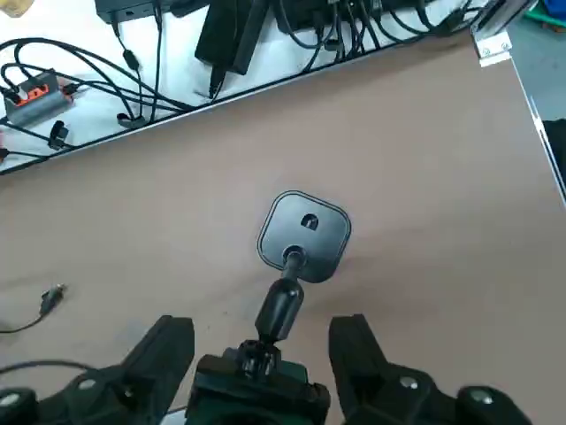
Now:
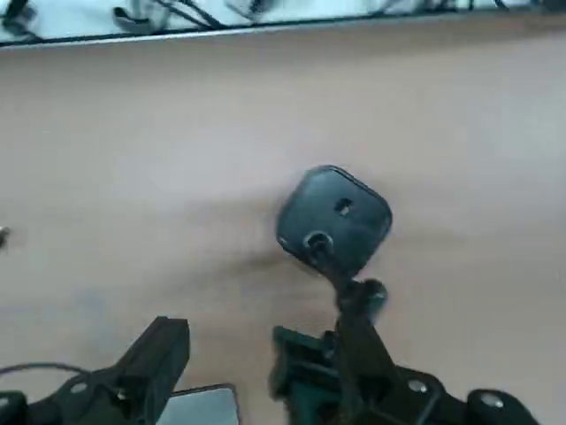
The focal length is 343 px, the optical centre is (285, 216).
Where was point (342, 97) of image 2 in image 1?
[291, 137]
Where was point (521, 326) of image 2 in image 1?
[495, 295]
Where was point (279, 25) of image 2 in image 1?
[233, 97]
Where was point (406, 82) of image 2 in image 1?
[339, 115]
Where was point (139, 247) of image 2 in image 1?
[158, 283]
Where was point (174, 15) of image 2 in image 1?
[158, 109]
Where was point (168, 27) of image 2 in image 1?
[155, 118]
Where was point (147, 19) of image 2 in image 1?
[140, 117]
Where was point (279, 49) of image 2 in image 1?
[237, 114]
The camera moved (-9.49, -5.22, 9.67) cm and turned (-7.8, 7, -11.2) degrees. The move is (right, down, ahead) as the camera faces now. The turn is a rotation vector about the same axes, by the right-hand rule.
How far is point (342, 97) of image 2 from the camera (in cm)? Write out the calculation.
Same point in image 1: (291, 137)
Lens distortion: small
With the camera's turn undone = (291, 137) rotated by (7.8, -7, 11.2) degrees = (269, 85)
Parallax in x = 269 - 342 = -73 px
Pixels from centre = 269 - 285 = -16 px
Depth = (focal length * move right - pixels from centre * move ahead) / parallax = (343 * (-9.49) - (-16) * 9.67) / (-73) = (-3255.07 - (-154.72)) / (-73) = -3100.35 / (-73) = 42.5 cm
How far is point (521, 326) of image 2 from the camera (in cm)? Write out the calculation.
Same point in image 1: (495, 295)
Lens distortion: small
With the camera's turn undone = (495, 295) rotated by (7.8, -7, 11.2) degrees = (424, 276)
Parallax in x = 424 - 521 = -97 px
Pixels from centre = 424 - 285 = 139 px
Depth = (focal length * move right - pixels from centre * move ahead) / parallax = (343 * (-9.49) - 139 * 9.67) / (-97) = (-3255.07 - 1344.13) / (-97) = -4599.2 / (-97) = 47.4 cm
